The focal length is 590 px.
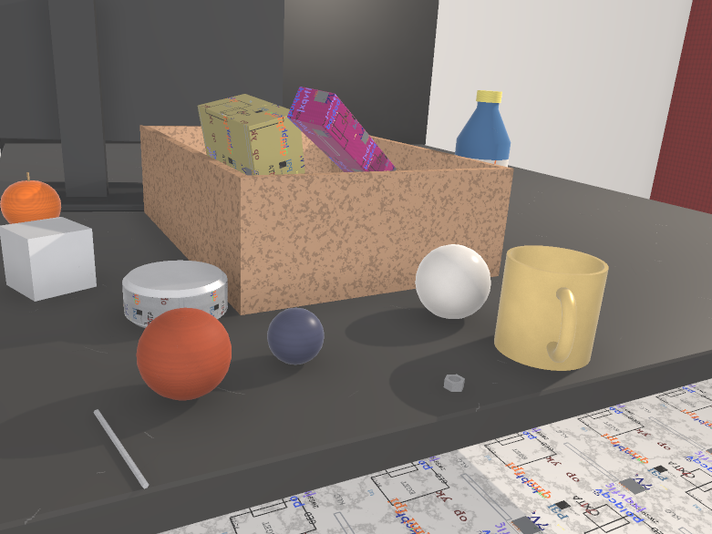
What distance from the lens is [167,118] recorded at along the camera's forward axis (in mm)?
890

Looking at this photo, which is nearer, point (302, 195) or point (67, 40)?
point (302, 195)

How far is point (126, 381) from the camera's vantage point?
0.400m

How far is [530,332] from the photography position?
45.0 cm

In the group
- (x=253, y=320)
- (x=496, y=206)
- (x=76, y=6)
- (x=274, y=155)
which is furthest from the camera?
(x=76, y=6)

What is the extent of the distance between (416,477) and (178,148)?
1.239 metres

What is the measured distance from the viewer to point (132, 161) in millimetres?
1243

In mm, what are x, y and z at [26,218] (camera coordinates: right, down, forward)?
(-383, -57, 693)

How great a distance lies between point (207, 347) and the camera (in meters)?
0.360

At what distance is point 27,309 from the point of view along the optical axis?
0.502 m

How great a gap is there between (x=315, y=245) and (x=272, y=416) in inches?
7.84

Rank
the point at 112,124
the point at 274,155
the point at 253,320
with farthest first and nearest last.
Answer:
the point at 112,124 → the point at 274,155 → the point at 253,320

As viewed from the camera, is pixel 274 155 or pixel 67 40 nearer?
pixel 274 155

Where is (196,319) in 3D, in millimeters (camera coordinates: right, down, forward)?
(-98, 32, 366)

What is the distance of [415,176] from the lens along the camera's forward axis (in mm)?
565

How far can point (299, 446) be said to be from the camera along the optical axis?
0.342 metres

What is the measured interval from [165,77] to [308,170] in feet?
0.818

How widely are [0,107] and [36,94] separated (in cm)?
5.1

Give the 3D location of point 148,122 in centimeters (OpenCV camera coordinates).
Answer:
(-30.9, -21.5, 88.4)

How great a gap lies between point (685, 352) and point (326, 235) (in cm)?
32.1

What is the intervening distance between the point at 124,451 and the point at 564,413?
0.991 ft

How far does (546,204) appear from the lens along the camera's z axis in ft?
3.520
